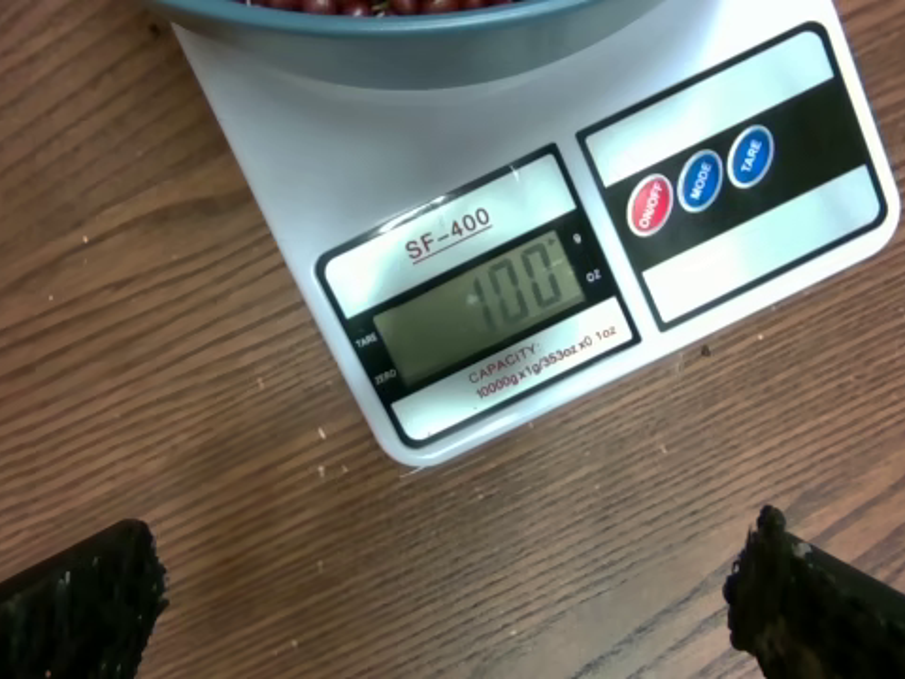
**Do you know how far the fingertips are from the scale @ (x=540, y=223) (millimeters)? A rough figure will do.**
about 91 mm

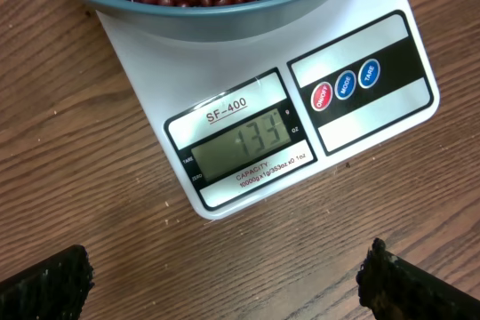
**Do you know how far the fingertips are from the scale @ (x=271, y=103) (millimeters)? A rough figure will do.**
about 91 mm

